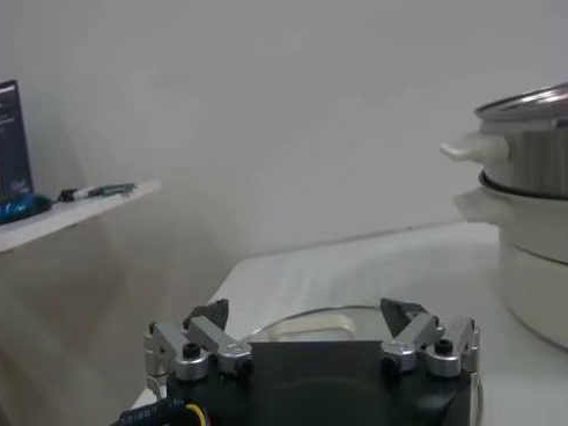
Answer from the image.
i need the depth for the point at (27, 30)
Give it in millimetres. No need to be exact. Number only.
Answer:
785
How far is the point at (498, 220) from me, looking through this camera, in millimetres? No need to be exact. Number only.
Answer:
351
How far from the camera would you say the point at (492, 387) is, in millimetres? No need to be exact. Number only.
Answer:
320
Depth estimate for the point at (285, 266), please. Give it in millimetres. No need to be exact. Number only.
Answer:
712
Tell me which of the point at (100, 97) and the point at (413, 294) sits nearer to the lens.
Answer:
point at (413, 294)
